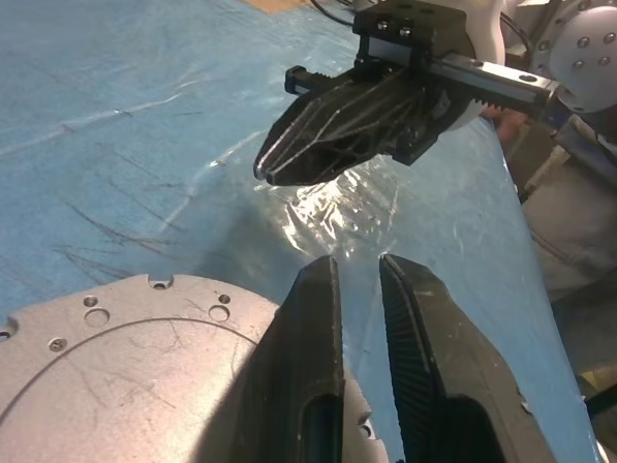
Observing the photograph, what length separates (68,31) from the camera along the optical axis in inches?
11.10

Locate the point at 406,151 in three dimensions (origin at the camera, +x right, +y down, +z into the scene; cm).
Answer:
(4.4, -3.6, 18.3)

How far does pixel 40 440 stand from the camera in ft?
0.220

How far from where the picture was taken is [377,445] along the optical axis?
0.363ft

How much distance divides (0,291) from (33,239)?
26mm

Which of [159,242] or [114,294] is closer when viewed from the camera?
[114,294]

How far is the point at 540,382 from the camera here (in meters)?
0.219

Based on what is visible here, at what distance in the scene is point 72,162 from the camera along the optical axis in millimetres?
192

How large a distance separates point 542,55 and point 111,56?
274mm

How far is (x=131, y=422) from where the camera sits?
73 millimetres

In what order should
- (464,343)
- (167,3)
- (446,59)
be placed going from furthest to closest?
(167,3)
(446,59)
(464,343)

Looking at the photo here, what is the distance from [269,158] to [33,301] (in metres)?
0.092

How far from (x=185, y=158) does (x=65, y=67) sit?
0.331 feet

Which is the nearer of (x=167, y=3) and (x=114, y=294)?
(x=114, y=294)

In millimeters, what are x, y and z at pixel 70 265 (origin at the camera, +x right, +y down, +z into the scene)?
(-88, 13, 152)

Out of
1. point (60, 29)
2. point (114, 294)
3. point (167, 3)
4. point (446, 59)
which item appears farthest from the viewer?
point (167, 3)

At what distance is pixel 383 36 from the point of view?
0.161 meters

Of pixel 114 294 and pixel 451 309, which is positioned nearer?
pixel 451 309

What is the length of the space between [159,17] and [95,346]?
1.233ft

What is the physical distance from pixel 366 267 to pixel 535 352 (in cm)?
11.5

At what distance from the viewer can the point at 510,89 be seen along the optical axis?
5.93 inches

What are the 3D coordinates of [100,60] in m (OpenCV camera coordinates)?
(-0.138, -0.114, 0.271)

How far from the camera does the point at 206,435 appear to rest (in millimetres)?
75
